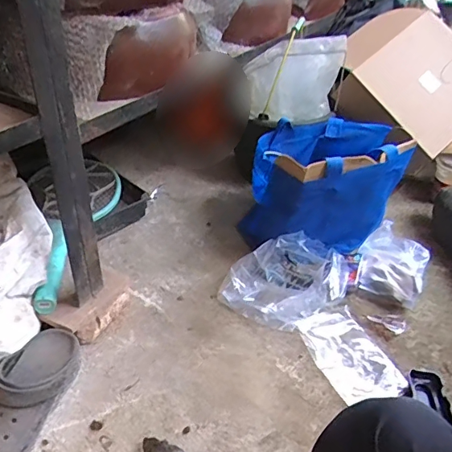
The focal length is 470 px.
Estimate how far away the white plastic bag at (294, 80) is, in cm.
102.0
